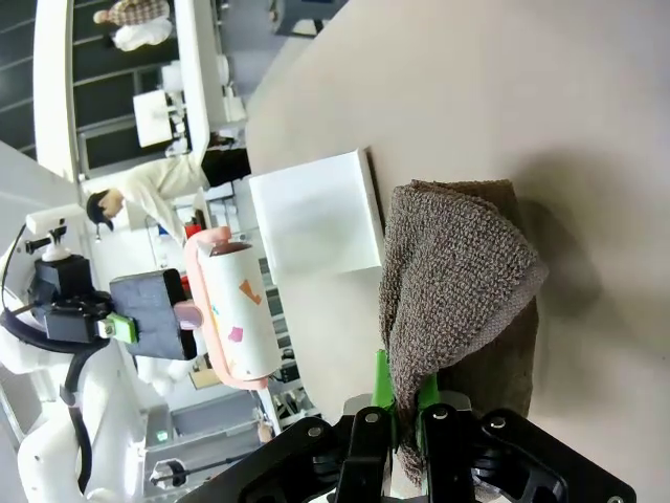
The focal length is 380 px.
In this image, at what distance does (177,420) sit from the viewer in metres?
5.290

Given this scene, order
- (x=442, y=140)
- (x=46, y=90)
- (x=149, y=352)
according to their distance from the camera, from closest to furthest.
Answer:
1. (x=442, y=140)
2. (x=149, y=352)
3. (x=46, y=90)

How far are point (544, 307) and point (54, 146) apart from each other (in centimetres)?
631.2

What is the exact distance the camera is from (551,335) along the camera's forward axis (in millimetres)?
187

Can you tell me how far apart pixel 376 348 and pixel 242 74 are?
365.0cm

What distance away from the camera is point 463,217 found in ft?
0.374

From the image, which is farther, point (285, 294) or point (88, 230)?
point (88, 230)

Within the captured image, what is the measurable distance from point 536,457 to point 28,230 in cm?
47.5

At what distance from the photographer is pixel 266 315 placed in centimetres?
28.5

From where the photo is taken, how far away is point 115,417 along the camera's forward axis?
414.3 cm

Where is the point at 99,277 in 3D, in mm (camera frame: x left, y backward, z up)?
(3251, -4758, -200)

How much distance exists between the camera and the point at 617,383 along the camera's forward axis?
148 millimetres

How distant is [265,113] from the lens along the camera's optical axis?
0.560 metres

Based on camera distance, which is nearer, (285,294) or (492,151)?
(492,151)

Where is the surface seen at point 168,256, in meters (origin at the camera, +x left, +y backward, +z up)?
(2.271, -5.066, 0.097)

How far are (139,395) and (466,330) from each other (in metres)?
6.332

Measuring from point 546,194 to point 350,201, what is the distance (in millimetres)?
179

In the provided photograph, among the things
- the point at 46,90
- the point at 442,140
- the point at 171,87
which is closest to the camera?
the point at 442,140

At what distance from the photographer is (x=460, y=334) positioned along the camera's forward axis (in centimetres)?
11.0

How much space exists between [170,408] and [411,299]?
6220mm

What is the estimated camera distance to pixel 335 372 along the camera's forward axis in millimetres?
567

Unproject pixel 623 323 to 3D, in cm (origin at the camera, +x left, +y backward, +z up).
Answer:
(-14.0, -14.2, -2.9)

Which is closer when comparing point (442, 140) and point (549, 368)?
point (549, 368)
